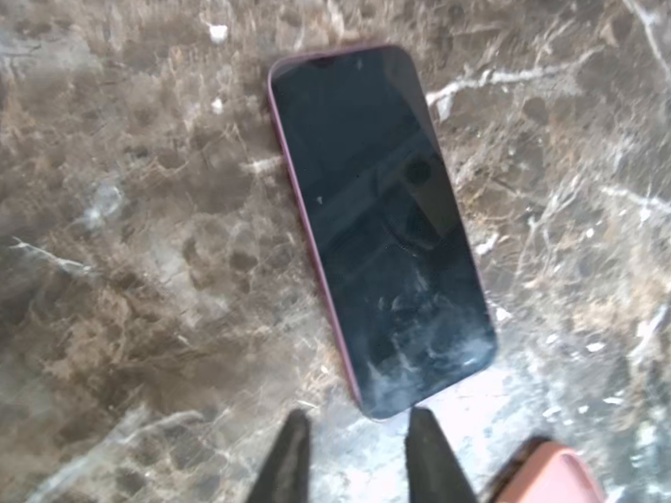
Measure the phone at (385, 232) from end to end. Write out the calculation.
Actual span: about 14.9 cm
Edges: (332, 52), (433, 393)
Span in the image = sqrt((433 - 332)^2 + (393 - 52)^2) = 356 px
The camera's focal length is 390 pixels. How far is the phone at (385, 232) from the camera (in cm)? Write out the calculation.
Depth = focal length * actual span / span in the image = 390 * 14.9 / 356 = 16.3 cm
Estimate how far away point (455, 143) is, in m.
0.20
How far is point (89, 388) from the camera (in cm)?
13.2
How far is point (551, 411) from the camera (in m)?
0.19
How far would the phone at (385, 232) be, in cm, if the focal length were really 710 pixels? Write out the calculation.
Depth = focal length * actual span / span in the image = 710 * 14.9 / 356 = 29.7 cm
